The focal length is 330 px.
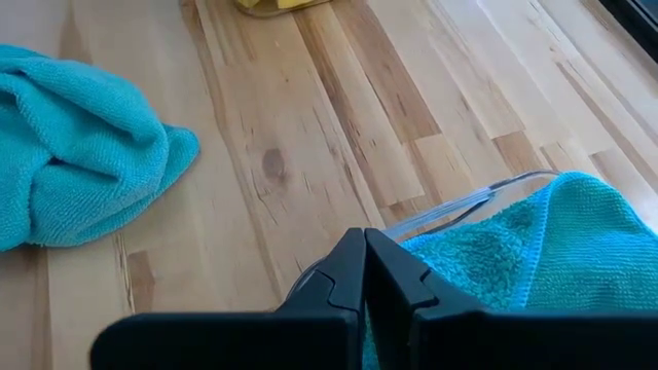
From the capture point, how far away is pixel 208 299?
216mm

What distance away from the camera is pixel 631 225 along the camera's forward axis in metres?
0.152

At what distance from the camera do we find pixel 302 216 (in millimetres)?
250

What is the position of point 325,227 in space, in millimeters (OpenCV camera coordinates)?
(-7, 31, 249)

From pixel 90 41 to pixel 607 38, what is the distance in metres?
0.559

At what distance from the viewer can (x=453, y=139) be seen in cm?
30.3

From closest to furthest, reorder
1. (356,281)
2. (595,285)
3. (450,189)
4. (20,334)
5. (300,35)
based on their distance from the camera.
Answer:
(356,281) < (595,285) < (20,334) < (450,189) < (300,35)

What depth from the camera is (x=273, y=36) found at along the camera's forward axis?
1.055 feet

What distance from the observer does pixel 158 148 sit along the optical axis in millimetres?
217

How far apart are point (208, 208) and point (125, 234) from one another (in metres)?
0.055

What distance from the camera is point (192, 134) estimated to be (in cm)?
25.4

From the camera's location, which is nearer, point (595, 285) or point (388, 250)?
point (388, 250)

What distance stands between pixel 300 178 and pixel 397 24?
0.701ft

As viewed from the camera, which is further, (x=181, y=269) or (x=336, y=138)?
(x=336, y=138)

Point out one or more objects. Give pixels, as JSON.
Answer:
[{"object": "see-through basket", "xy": [465, 209]}]

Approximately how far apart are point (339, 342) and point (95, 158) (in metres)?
0.225

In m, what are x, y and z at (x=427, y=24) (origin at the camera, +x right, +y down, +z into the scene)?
(0.101, -0.177, 0.365)

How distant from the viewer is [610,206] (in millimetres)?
157
